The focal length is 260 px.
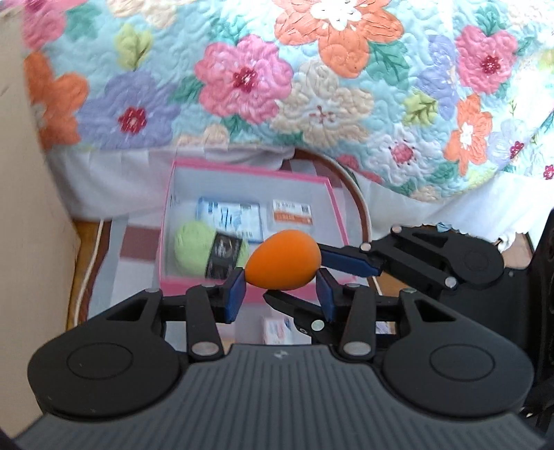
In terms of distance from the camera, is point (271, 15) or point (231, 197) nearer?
point (271, 15)

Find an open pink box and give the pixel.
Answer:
(338,208)

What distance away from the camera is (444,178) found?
0.418 meters

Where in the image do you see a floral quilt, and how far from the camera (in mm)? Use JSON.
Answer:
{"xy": [312, 87], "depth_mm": 334}

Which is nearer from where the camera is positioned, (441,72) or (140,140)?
(441,72)

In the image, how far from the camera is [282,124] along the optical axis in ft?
1.326

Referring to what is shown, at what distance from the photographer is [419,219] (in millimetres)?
530

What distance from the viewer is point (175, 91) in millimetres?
340

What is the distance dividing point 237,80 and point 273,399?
411 millimetres

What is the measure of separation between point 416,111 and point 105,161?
49.1cm

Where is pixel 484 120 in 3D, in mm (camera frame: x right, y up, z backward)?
(427, 193, -385)

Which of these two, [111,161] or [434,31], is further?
[111,161]

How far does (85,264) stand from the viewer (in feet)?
1.102

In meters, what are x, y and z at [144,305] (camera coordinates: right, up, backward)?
(-0.049, -0.034, -0.081)

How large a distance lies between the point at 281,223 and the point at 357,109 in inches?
9.61

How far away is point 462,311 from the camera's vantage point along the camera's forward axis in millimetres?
111

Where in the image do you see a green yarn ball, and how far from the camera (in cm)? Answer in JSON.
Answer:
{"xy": [190, 253], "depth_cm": 35.1}

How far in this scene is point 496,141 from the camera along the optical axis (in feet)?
1.273

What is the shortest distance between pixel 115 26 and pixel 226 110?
0.774 ft

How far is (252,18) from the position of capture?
0.291 metres

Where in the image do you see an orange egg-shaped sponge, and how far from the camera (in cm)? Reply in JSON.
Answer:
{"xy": [282, 261], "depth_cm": 15.0}
